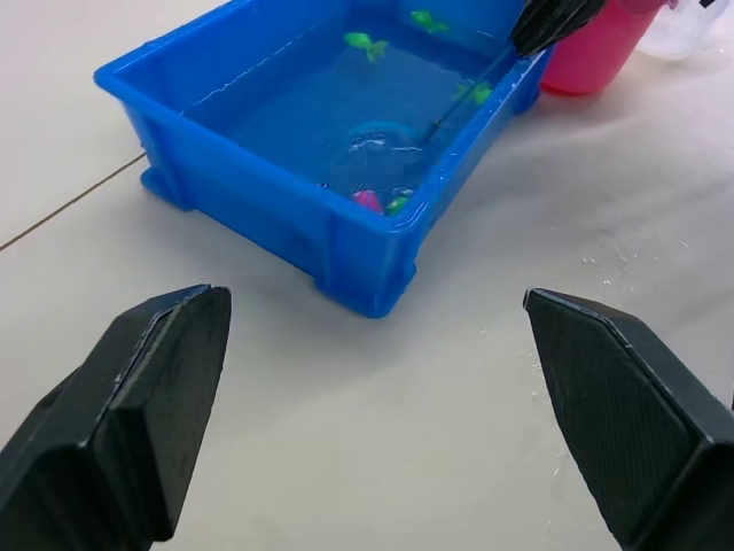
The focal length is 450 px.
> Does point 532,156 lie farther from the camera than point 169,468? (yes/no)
yes
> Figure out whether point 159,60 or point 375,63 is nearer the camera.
point 159,60
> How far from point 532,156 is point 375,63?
14.6 centimetres
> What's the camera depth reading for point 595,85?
38.9 centimetres
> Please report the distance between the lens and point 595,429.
7.2 centimetres
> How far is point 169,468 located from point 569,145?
38.0 centimetres
